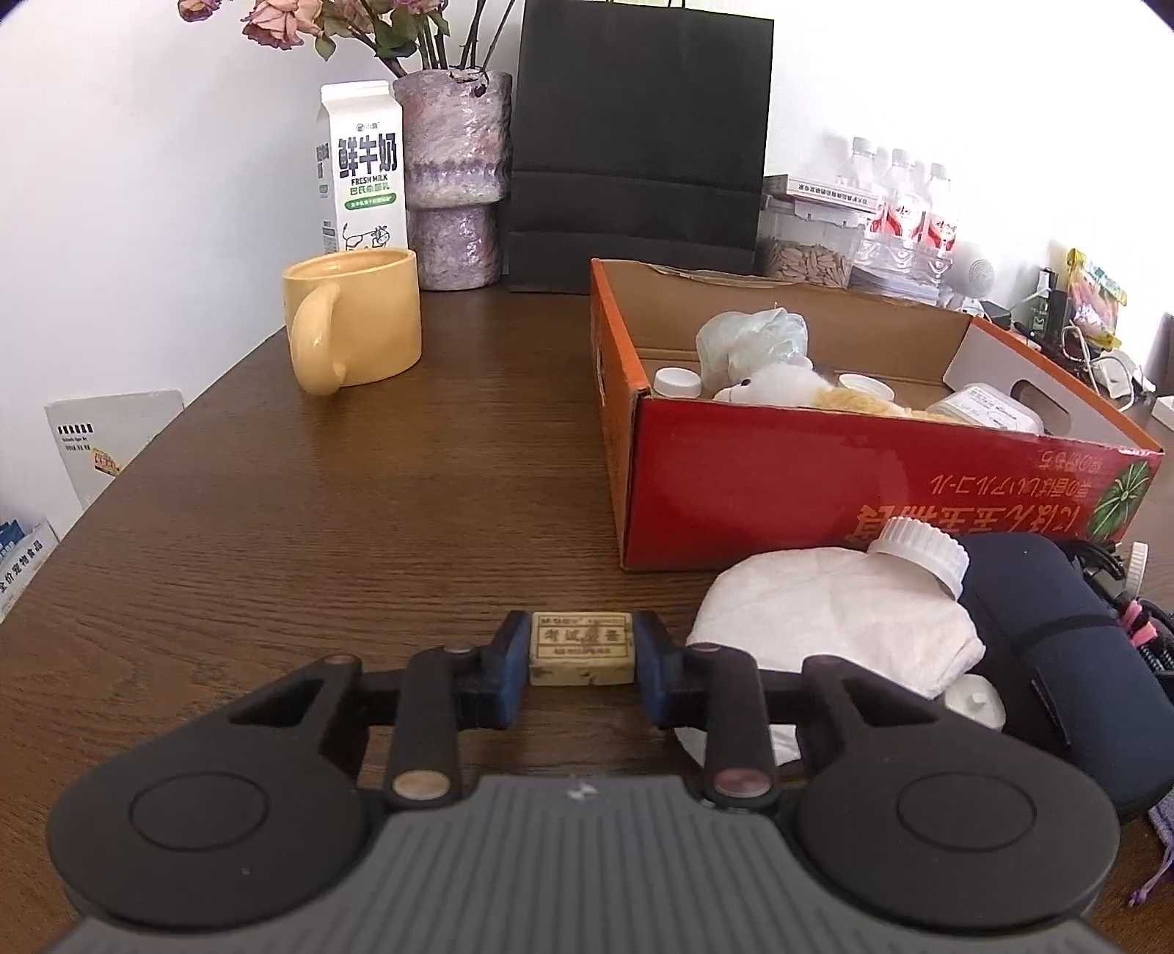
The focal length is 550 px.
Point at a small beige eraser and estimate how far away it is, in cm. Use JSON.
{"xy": [582, 648], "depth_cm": 14.9}
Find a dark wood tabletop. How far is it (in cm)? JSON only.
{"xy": [367, 514], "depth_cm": 22.8}
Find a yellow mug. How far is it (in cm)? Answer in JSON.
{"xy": [356, 323], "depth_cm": 31.2}
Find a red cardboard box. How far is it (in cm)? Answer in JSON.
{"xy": [808, 485], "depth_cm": 17.9}
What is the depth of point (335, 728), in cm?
7.2
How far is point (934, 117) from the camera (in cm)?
50.2
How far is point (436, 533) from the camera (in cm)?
22.1
